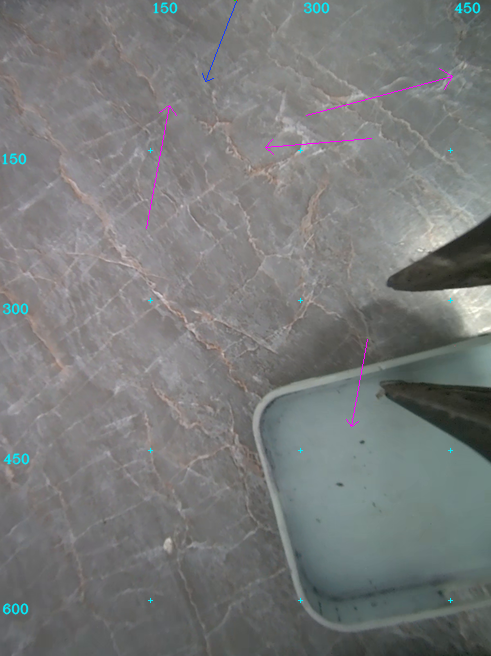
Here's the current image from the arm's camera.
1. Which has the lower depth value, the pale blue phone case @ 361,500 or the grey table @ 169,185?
The pale blue phone case
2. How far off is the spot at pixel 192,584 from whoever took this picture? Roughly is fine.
94 mm
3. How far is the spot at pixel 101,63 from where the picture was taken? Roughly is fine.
143 mm
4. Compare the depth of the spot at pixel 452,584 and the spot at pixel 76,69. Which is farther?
The spot at pixel 76,69
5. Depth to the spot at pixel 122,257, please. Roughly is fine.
121 mm
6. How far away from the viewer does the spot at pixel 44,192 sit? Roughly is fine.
130 mm
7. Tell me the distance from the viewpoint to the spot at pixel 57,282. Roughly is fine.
121 mm
